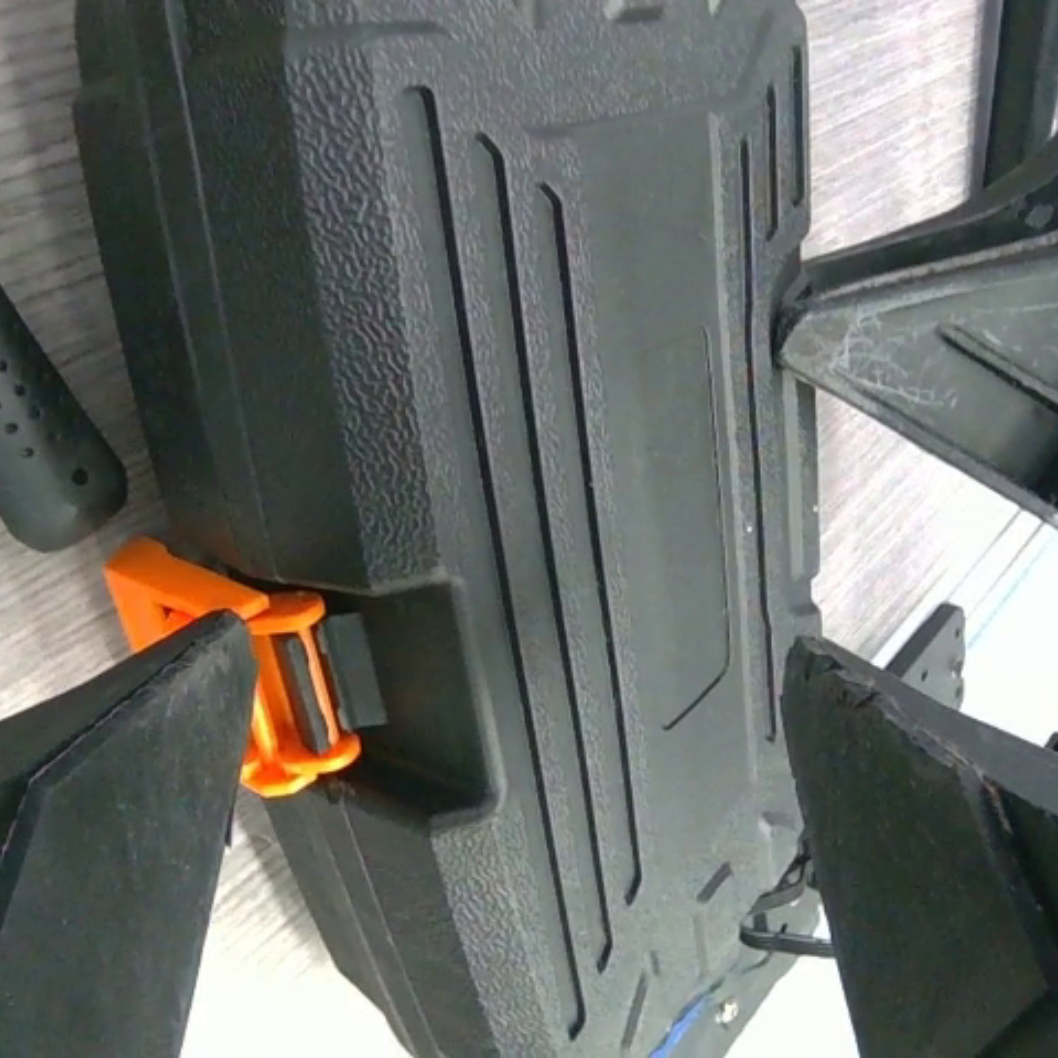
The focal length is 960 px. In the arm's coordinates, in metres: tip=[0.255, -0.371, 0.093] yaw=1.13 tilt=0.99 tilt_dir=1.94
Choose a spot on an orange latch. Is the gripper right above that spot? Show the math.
Orange latch: at (162, 589)
Spot straight below the gripper: (485, 637)
Gap right in the picture: about -0.033 m
Gap up in the picture: about 0.006 m
Picture right, in the arm's axes = (cos(yaw), sin(yaw)) = (cos(1.13), sin(1.13)) = (0.427, 0.904)
Picture up, in the arm's axes = (-sin(yaw), cos(yaw)) = (-0.904, 0.427)
Move = gap right * picture right + gap up * picture up = -0.033 * (0.427, 0.904) + 0.006 * (-0.904, 0.427) = (-0.020, -0.027) m
New position = tip + move = (0.255, -0.371) + (-0.020, -0.027) = (0.235, -0.398) m
Distance to move = sqrt((-0.020)^2 + (-0.027)^2) = 0.034 m
Lined up (within 0.02 m)? 0.034 >= 0.02, so no
